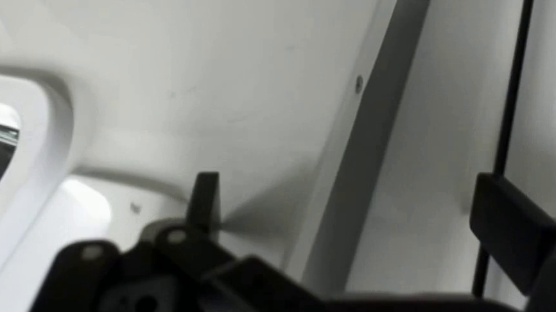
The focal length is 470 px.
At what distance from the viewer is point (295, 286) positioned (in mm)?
92

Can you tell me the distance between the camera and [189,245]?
11.3 centimetres

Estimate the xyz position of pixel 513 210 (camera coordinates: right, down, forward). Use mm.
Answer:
(68, 16, 140)

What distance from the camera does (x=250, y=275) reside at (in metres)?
0.095

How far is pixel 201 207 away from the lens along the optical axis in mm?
132

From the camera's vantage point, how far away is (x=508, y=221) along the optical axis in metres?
0.143

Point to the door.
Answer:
(253, 47)

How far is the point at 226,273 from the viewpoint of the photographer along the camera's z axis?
95 mm

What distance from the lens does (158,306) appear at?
117 mm

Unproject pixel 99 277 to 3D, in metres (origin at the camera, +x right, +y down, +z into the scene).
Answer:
(-0.038, 0.026, 0.099)

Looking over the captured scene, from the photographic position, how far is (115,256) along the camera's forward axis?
0.108 meters

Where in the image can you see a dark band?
(379, 117)
